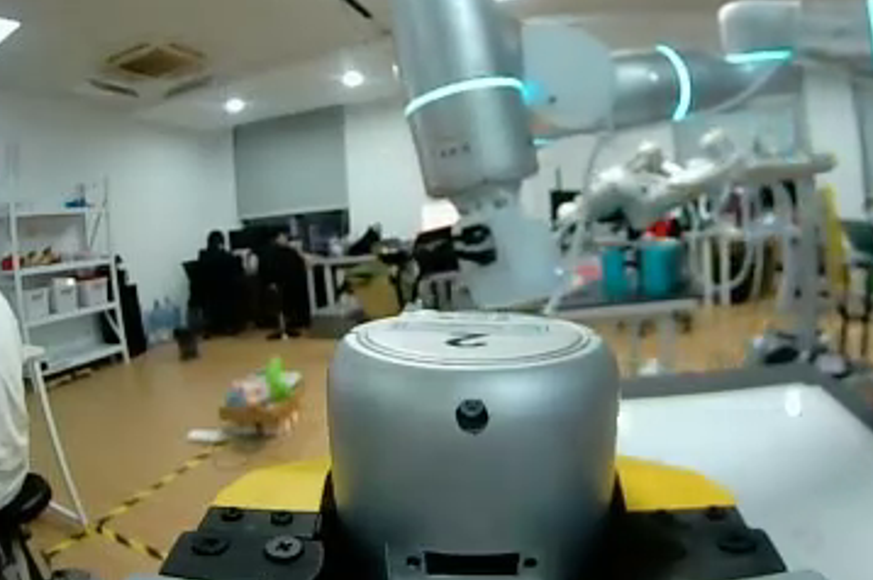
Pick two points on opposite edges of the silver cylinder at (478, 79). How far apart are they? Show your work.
Actual span: about 9.2 cm
Edge pixels: (407, 91), (521, 73)
Span in pixels = sqrt((521 - 407)^2 + (91 - 73)^2) = 115 px
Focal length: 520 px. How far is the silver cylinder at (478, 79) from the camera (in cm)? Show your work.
Depth = focal length * actual span / span in pixels = 520 * 9.2 / 115 = 41.6 cm
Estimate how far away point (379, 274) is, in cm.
379.9
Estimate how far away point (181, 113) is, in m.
4.684
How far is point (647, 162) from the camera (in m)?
2.417
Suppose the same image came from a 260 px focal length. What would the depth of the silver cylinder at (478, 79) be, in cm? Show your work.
Depth = focal length * actual span / span in pixels = 260 * 9.2 / 115 = 20.8 cm
